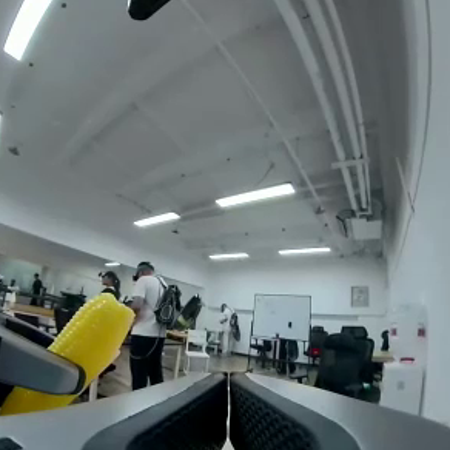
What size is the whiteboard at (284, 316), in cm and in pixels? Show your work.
True span ≈ 112.0 cm
Edge pixels: (254, 314), (310, 318)
Span in the image = √((310 - 254)² + (318 - 314)²) = 56 px
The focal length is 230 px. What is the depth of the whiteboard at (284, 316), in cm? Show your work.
Distance = focal length × true span / span in the image = 230 × 112.0 / 56 = 460.0 cm
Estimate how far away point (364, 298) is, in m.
5.221
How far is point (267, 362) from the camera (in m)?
5.516
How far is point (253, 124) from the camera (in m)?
2.901
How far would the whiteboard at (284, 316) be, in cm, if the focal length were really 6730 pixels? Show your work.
Distance = focal length × true span / span in the image = 6730 × 112.0 / 56 = 13460.0 cm
